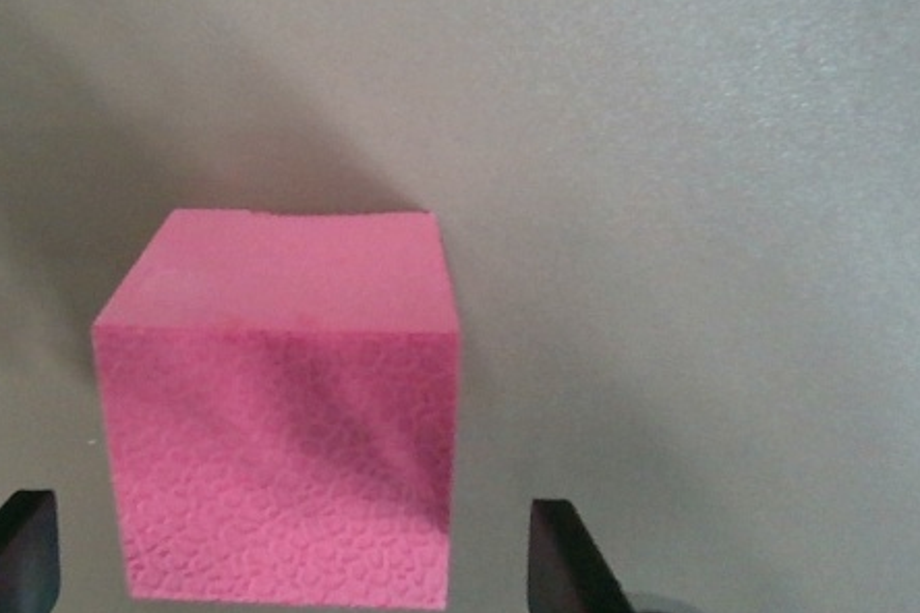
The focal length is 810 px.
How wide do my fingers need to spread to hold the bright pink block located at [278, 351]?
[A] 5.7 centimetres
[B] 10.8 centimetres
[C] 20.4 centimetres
A
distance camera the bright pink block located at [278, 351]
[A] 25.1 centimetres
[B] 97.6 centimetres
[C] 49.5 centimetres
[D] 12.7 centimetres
D
